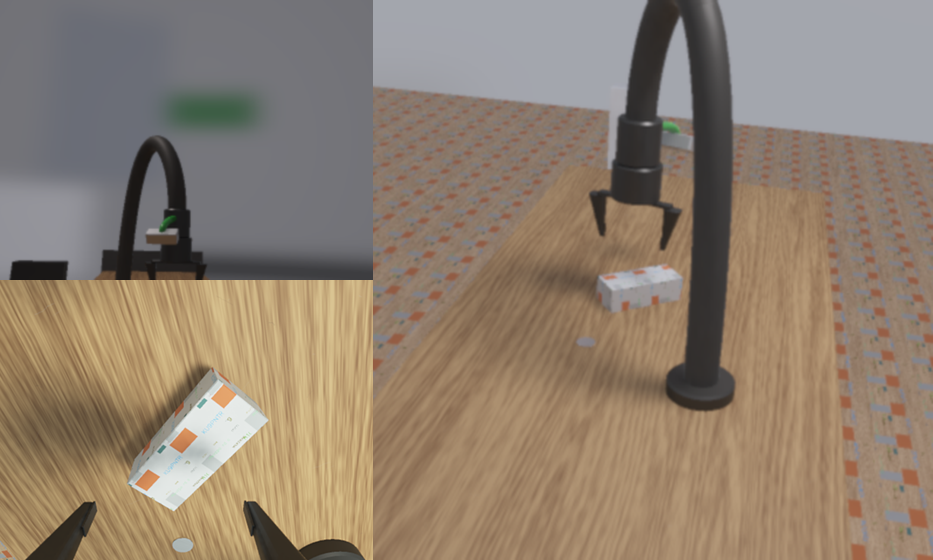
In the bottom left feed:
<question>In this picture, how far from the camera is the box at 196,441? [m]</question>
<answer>0.20</answer>
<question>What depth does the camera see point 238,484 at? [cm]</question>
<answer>27</answer>
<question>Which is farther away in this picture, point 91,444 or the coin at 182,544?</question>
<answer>coin at 182,544</answer>
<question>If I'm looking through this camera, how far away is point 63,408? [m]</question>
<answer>0.23</answer>
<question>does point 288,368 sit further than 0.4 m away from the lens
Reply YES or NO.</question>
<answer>NO.</answer>
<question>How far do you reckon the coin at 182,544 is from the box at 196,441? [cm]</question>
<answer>18</answer>
